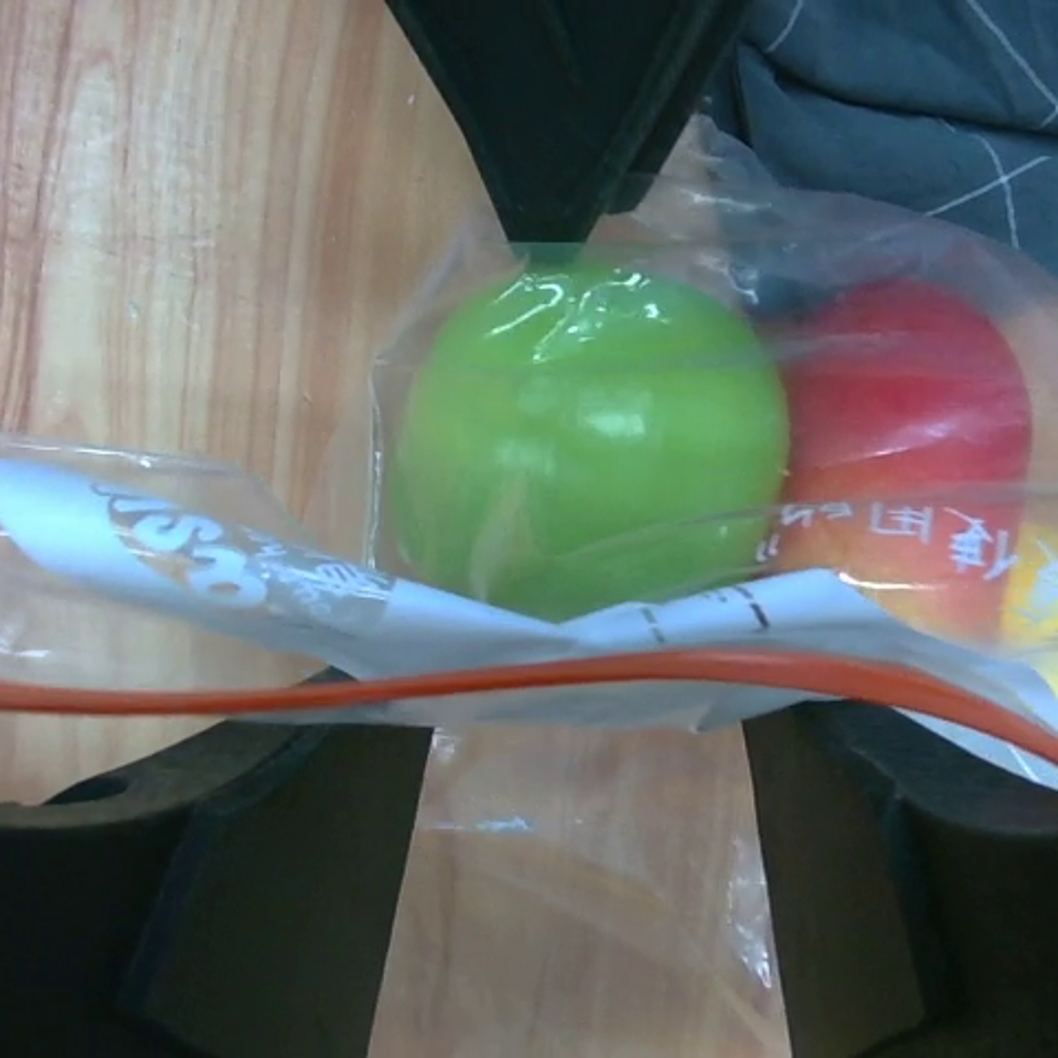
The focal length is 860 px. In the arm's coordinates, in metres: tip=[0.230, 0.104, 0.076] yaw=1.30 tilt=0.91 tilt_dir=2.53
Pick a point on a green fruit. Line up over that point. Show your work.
Green fruit: pixel (589, 461)
Spot straight below the gripper: (586, 636)
Offset right in the picture ≈ 0.000 m
Offset up in the picture ≈ 0.030 m
Picture right, in the arm's axes = (cos(yaw), sin(yaw)) = (cos(1.30), sin(1.30)) = (0.267, 0.964)
Picture up, in the arm's axes = (-sin(yaw), cos(yaw)) = (-0.964, 0.267)
Move = offset right · picture right + offset up · picture up = 0.000 · (0.267, 0.964) + 0.030 · (-0.964, 0.267) = (-0.029, 0.008) m
New position = tip + move = (0.230, 0.104) + (-0.029, 0.008) = (0.201, 0.112) m
Distance to move = √((-0.029)² + 0.008²) = 0.030 m
Lined up already (within 0.02 m)? 0.030 ≥ 0.02, so no
